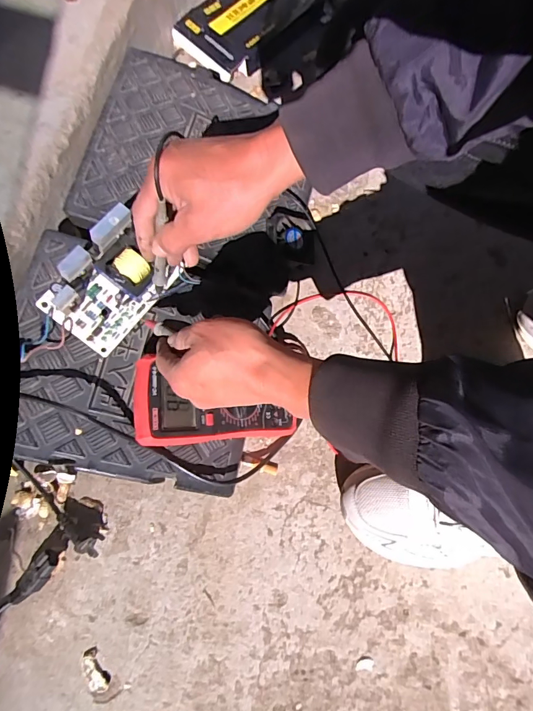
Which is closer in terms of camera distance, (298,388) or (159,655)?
(298,388)

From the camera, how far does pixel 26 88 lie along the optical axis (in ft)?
1.541

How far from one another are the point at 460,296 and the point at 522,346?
101mm

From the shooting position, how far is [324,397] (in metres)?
0.265

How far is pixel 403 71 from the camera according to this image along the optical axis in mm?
246

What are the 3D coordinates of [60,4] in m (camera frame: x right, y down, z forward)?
(-0.248, -0.424, 0.498)

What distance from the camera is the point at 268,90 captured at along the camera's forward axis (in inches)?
24.84

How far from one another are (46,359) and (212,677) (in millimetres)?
379

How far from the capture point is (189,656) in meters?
0.447

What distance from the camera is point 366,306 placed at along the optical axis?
55.2 centimetres

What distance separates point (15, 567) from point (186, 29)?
74.5cm

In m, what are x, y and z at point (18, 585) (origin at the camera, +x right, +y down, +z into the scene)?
(-0.272, 0.252, 0.455)

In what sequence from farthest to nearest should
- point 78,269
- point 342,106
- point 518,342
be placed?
point 518,342 → point 78,269 → point 342,106

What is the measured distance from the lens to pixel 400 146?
0.943 feet

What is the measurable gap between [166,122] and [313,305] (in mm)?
293

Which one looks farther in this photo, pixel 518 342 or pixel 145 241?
pixel 518 342

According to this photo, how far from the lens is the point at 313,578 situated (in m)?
0.469

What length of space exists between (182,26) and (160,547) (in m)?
0.711

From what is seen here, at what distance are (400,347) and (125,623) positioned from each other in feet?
1.490

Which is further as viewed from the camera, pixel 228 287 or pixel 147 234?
pixel 228 287

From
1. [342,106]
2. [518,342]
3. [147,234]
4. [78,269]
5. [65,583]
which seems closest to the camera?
[342,106]

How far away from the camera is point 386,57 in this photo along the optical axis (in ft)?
0.828

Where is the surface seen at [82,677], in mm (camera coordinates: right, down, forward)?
(-194, 339, 439)
